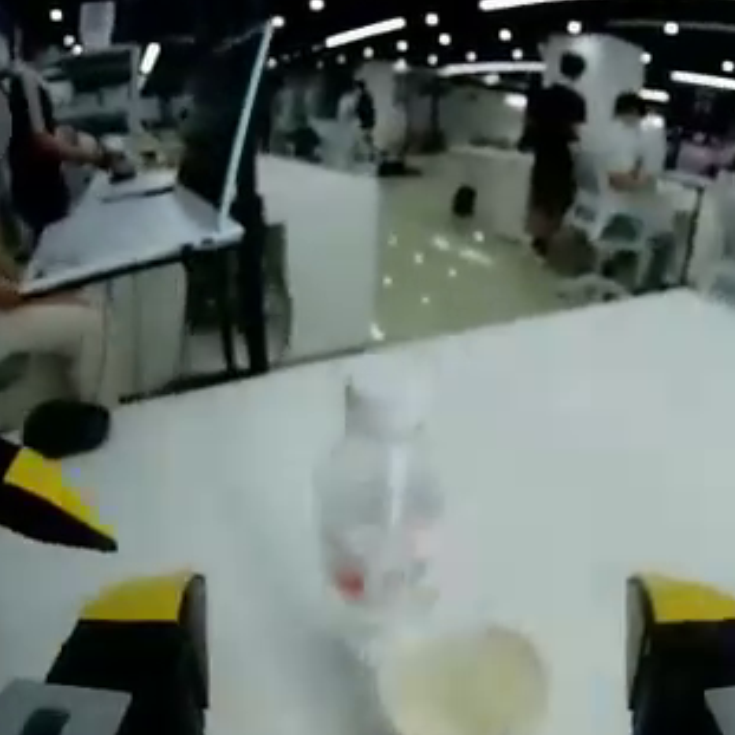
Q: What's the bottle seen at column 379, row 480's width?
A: 5.4cm
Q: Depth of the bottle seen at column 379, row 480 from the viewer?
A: 20.0cm
